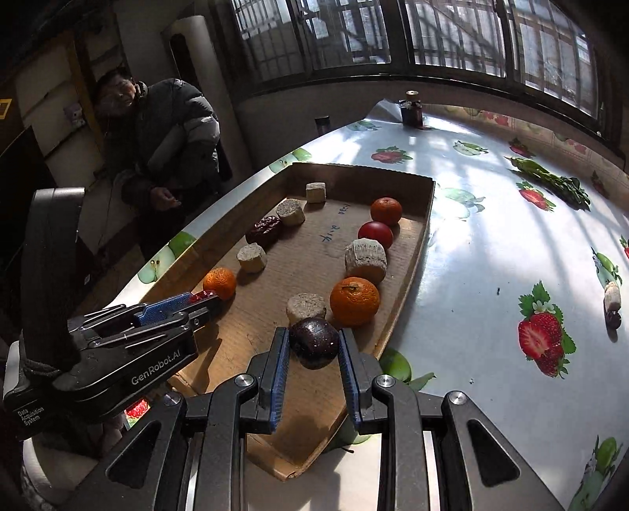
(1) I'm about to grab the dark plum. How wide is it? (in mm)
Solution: 24
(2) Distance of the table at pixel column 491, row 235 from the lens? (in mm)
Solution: 209
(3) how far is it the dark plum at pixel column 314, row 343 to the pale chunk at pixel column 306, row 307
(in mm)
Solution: 58
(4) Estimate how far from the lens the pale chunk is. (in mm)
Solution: 169
